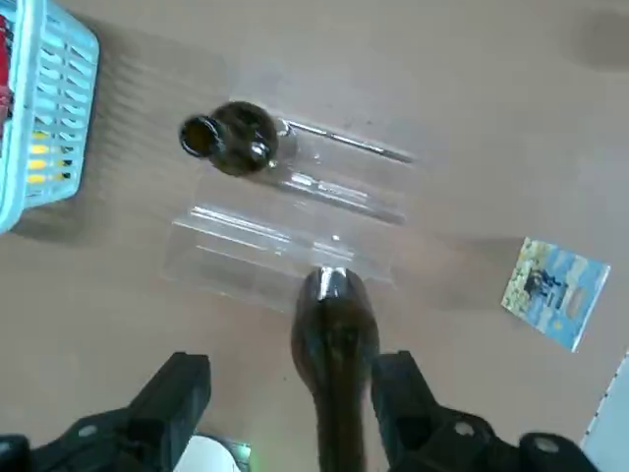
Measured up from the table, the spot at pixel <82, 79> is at 3.7 cm.
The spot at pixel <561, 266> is 9.1 cm above the table.
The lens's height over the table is 60.4 cm.
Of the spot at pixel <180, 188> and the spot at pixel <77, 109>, the spot at pixel <77, 109> is higher.
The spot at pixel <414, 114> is 0.0 cm above the table.
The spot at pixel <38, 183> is 10.3 cm above the table.
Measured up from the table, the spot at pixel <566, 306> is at 12.3 cm.
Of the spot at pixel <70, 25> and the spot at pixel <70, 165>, the spot at pixel <70, 25> is higher.
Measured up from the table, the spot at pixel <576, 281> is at 12.2 cm.
